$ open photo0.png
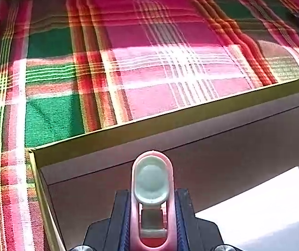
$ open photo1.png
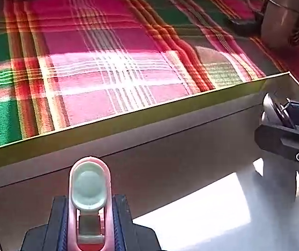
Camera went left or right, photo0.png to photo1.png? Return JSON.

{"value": "right"}

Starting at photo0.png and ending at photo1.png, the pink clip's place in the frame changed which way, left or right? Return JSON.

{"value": "left"}

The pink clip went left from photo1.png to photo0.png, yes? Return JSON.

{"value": "no"}

